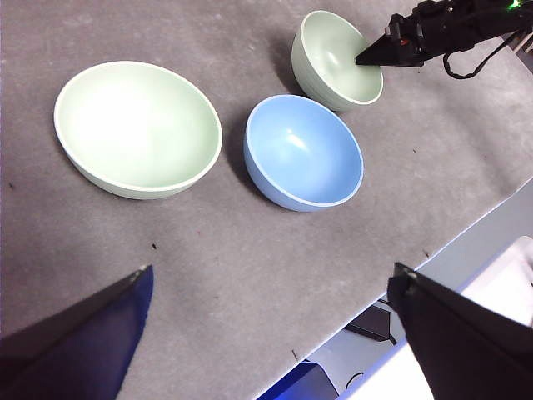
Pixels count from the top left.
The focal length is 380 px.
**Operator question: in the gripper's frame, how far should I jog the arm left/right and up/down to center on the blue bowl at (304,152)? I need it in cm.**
Right by 3.7 centimeters and down by 3.1 centimeters

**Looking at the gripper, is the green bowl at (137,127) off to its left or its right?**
Left

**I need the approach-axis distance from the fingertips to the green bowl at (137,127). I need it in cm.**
About 26.4 centimeters

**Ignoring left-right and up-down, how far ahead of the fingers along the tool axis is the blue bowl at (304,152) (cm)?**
About 32.6 centimeters

